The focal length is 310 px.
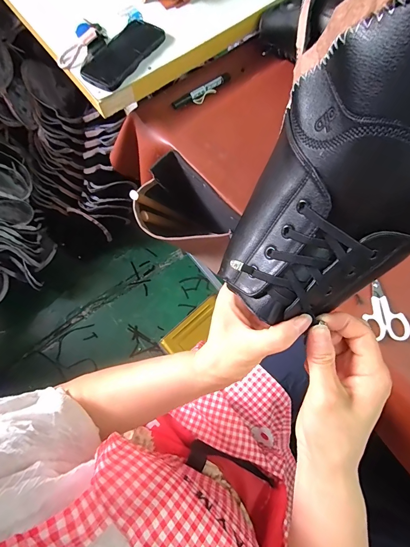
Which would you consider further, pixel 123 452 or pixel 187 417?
pixel 187 417

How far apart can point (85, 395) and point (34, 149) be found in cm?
101.5

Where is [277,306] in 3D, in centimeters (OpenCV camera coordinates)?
(5.5, 2.5, 23.8)

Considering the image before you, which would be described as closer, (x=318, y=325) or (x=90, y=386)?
(x=318, y=325)

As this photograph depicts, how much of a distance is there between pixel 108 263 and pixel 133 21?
80.6cm

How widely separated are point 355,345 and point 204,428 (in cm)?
28.0

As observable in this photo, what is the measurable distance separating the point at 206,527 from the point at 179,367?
12.4 centimetres

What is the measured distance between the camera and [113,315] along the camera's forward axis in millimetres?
1186

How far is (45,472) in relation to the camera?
21.5 cm

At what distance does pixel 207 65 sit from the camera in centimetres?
63.7

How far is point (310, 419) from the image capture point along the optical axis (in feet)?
0.773

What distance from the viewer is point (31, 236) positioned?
44.76 inches

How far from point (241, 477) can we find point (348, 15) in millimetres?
520

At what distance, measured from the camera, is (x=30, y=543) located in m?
0.172

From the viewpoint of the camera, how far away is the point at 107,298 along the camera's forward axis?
1211 mm

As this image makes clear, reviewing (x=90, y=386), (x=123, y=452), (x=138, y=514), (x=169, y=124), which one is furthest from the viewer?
(x=169, y=124)

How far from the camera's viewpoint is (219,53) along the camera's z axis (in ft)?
2.080

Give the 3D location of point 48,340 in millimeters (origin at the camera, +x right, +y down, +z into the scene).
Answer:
(-585, 249, 1173)

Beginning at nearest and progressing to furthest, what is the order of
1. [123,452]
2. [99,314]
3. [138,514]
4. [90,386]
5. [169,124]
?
[138,514], [123,452], [90,386], [169,124], [99,314]

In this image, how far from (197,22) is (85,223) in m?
0.805

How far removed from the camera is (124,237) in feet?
4.035

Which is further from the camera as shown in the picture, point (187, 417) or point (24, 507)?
point (187, 417)

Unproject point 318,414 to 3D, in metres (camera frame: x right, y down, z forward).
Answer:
(0.083, 0.104, 0.230)
